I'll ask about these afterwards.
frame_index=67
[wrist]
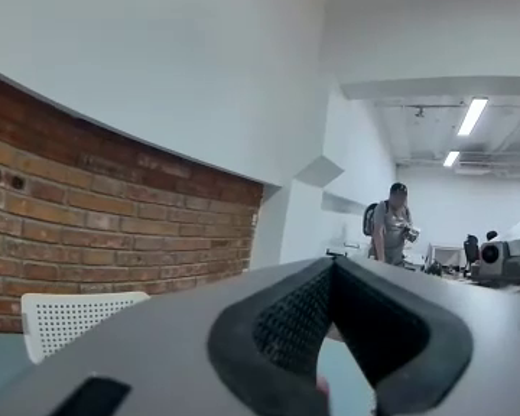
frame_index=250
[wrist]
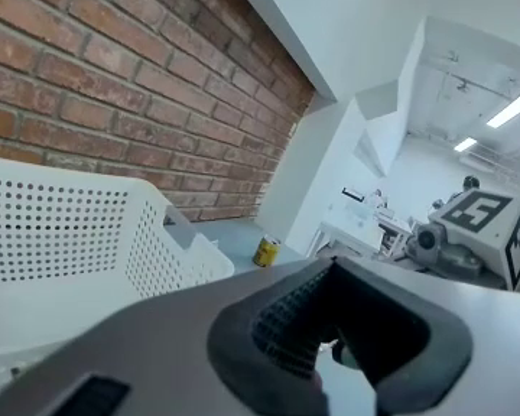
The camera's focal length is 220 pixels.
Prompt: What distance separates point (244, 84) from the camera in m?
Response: 0.64 metres

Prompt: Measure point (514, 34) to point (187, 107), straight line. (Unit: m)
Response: 1.59 metres

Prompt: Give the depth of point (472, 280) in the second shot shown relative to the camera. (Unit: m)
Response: 0.12 metres

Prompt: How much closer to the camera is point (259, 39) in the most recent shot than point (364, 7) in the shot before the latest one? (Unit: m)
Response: 0.53 metres

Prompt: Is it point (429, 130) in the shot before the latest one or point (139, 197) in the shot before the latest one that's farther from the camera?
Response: point (429, 130) in the shot before the latest one

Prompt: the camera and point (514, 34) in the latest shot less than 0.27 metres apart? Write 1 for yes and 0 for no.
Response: 0

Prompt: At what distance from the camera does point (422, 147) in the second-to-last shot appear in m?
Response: 4.09 metres

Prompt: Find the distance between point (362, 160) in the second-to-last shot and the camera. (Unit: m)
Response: 2.54 metres

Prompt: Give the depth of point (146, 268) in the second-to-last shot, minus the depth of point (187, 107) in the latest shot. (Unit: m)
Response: 0.32 metres

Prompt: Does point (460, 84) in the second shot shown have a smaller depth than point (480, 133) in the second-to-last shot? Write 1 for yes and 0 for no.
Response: 1

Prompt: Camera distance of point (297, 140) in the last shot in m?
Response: 0.99 metres

